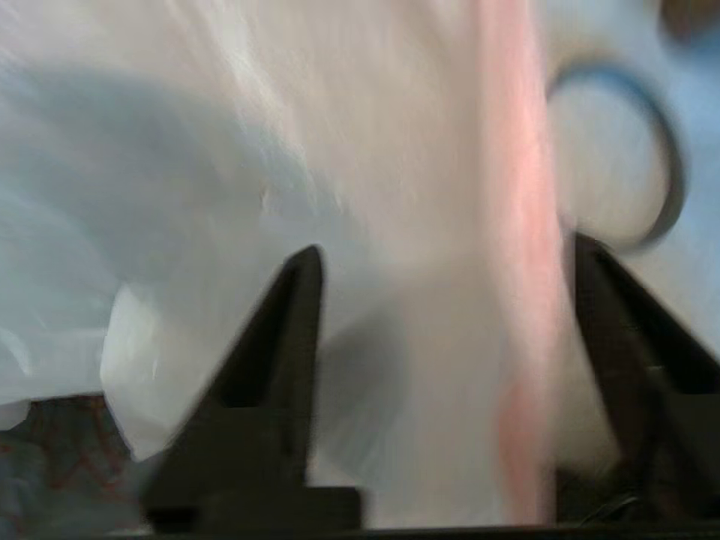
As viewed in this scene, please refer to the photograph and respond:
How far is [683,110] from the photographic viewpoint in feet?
2.27

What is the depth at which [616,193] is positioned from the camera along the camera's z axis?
644mm

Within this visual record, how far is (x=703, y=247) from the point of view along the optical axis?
2.170ft

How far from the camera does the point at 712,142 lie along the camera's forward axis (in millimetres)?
699

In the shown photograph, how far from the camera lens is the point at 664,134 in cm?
68.0

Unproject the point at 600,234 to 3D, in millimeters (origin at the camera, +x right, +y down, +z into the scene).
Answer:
(316, -47, 618)

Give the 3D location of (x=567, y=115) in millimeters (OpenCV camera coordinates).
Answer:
(282, -210, 643)

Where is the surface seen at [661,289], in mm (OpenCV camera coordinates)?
(408, 27, 627)

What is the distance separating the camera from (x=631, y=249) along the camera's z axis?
24.63 inches

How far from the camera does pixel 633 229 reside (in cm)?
63.8

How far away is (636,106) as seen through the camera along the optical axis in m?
0.67

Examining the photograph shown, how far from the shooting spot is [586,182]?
0.64 meters
